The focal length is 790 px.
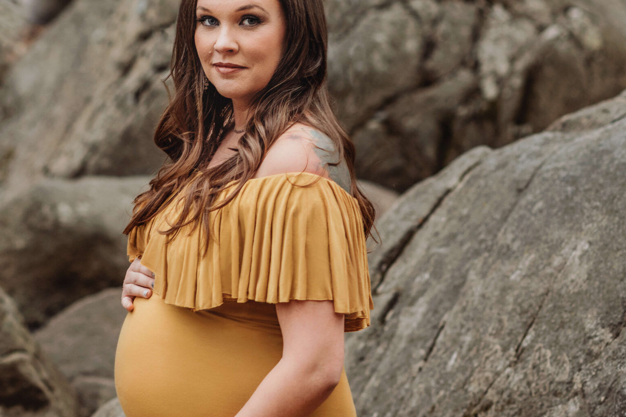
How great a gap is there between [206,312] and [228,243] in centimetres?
21

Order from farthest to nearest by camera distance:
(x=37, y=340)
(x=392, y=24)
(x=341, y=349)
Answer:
(x=392, y=24), (x=37, y=340), (x=341, y=349)

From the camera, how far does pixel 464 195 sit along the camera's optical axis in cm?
353

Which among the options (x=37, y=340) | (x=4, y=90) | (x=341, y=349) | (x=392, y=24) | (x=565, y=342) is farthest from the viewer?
(x=4, y=90)

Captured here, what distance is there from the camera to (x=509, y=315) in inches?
114

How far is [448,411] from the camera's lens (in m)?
2.85

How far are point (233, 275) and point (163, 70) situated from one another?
16.0 ft

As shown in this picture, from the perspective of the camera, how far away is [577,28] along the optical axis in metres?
6.69

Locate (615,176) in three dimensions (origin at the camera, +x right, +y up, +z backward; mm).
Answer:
(1065, 112, -2874)

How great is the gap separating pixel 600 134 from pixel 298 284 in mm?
1893

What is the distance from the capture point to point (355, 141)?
6.25 metres

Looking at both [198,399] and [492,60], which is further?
[492,60]

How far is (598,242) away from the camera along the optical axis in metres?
2.81

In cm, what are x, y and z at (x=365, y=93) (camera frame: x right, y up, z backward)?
(41, 90, -629)

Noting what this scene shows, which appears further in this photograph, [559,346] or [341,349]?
[559,346]

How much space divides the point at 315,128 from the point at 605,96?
18.3 ft

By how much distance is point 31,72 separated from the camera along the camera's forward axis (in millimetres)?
8406

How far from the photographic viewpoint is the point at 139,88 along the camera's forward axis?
6.40 m

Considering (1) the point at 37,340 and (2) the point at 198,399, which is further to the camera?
(1) the point at 37,340

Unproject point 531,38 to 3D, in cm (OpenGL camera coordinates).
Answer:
(176, 138, -659)

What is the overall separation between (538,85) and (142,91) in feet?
10.6

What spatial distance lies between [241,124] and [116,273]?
3834mm

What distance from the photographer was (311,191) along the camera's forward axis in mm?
1713
